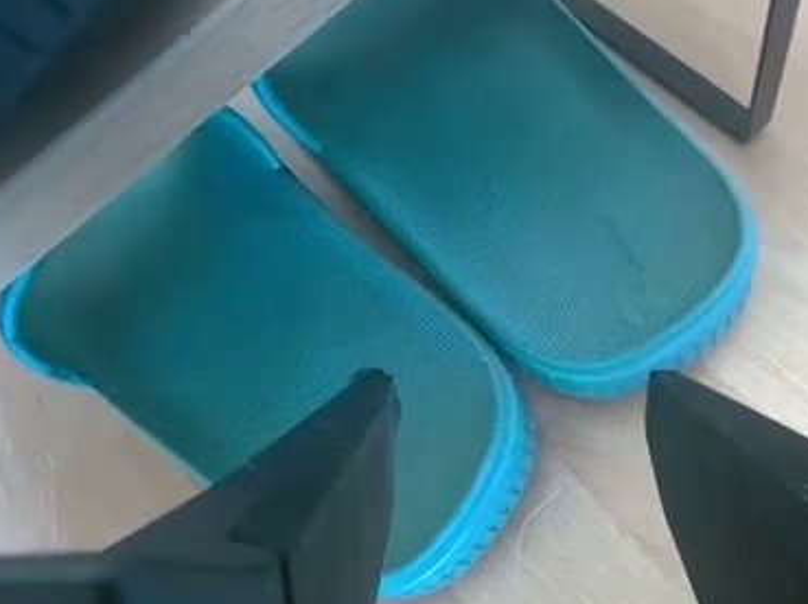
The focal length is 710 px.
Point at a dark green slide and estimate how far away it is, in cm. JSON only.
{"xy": [454, 95], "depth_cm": 23.3}
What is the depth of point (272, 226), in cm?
23.0
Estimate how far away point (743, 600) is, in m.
0.080
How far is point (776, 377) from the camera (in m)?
0.196
